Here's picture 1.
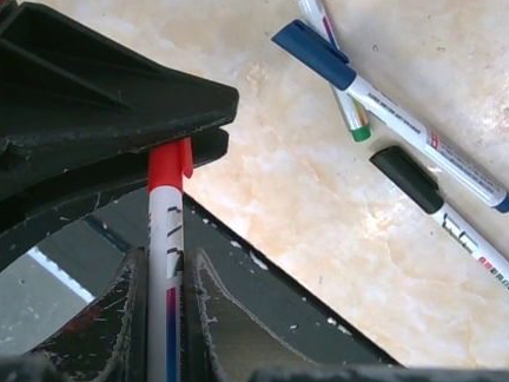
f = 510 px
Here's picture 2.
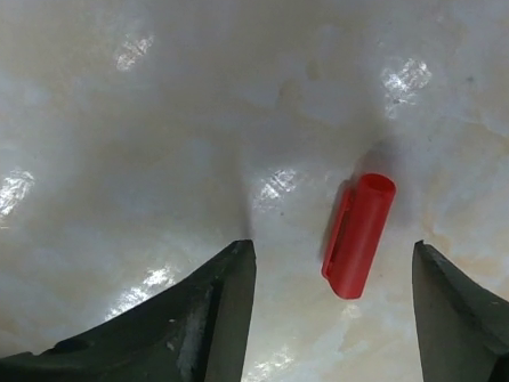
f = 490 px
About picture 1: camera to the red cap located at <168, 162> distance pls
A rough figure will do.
16 centimeters
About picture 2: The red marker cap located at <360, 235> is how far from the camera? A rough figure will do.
15 centimeters
